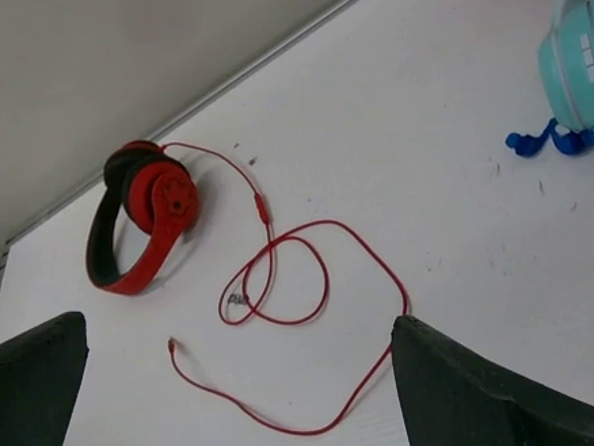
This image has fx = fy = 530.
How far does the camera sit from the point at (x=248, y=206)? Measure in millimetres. 575
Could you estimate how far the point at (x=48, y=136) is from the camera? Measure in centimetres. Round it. 81
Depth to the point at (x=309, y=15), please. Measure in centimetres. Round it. 68
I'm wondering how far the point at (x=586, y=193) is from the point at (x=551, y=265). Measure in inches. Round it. 2
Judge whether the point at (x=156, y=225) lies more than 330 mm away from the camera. Yes.
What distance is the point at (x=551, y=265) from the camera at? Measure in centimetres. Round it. 36
